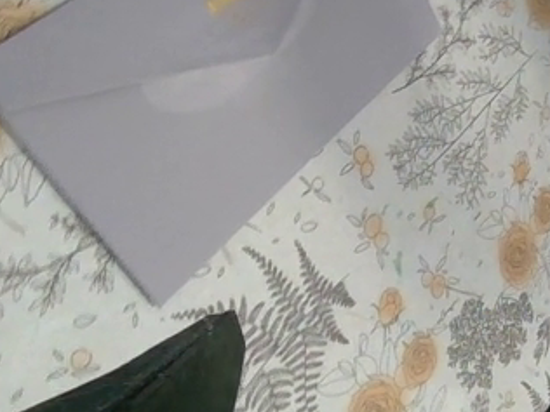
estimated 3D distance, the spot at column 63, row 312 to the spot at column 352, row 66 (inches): 7
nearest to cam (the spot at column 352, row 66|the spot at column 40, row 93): spot at column 40, row 93
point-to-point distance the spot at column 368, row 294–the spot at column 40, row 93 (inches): 7
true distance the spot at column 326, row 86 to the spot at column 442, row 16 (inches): 4
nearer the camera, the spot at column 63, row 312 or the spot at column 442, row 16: spot at column 63, row 312
